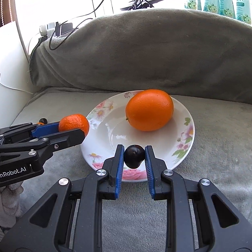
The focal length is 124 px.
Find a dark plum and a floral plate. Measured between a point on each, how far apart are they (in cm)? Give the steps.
Dark plum: pixel (134, 156), depth ~ 10.9 cm
Floral plate: pixel (189, 129), depth ~ 16.6 cm
Difference across the image ~ 8.3 cm
Depth difference = 16.6 - 10.9 = 5.7 cm
Distance = sqrt(difference across the image**2 + depth difference**2) = sqrt(8.3**2 + 5.7**2) = 10.1 cm
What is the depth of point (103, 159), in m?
0.161
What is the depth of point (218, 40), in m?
0.155
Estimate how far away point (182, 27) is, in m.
0.165
